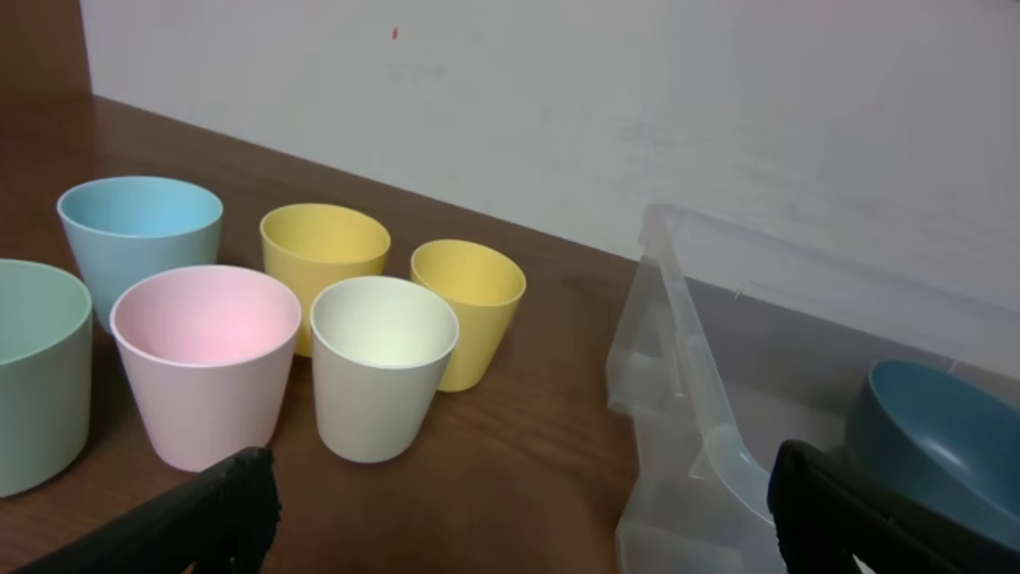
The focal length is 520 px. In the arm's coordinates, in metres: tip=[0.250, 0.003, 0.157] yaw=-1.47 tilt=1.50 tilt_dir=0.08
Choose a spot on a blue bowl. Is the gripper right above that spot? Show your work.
Blue bowl: at (933, 431)
Where the gripper would land: below the image
Error right in the image ≈ 0.347 m
Error up in the image ≈ 0.203 m
Image right, in the arm's axes = (cos(yaw), sin(yaw)) = (cos(-1.47), sin(-1.47)) = (0.101, -0.995)
Image up, in the arm's axes = (-sin(yaw), cos(yaw)) = (0.995, 0.101)
Move = error right · image right + error up · image up = 0.347 · (0.101, -0.995) + 0.203 · (0.995, 0.101) = (0.237, -0.325) m
Target = tip + move = (0.250, 0.003) + (0.237, -0.325) = (0.487, -0.322) m
Distance to move = √(0.237² + (-0.325)²) = 0.402 m
Lined up (within 0.02 m)? 0.402 ≥ 0.02, so no
